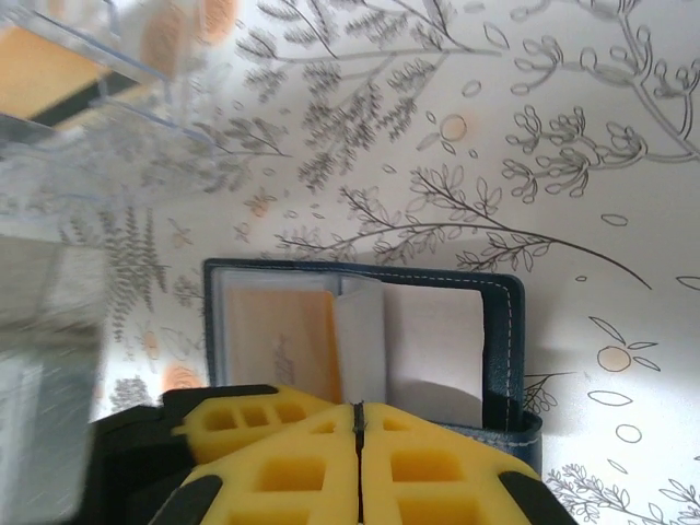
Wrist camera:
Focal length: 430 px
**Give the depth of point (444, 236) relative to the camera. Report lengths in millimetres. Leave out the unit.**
153

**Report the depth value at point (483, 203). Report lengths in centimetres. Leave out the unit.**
14.4

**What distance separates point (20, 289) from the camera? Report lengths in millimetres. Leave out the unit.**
70

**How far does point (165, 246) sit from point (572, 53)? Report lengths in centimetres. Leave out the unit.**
21.2

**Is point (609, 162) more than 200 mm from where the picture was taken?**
no

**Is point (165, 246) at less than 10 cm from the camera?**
no

